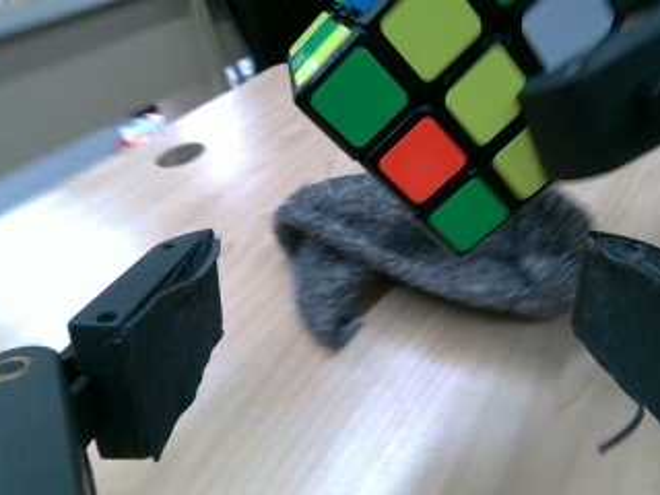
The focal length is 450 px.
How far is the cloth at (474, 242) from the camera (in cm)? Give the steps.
Actual size ≈ 16.0 cm
Edges: (288, 268), (591, 227)
Apparent size = sqrt((591 - 288)^2 + (268 - 227)^2) = 306 px
Distance = focal length * actual size / apparent size = 450 * 16.0 / 306 = 23.5 cm
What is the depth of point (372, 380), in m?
0.21
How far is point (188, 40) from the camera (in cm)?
168.3
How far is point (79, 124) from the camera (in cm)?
146.0
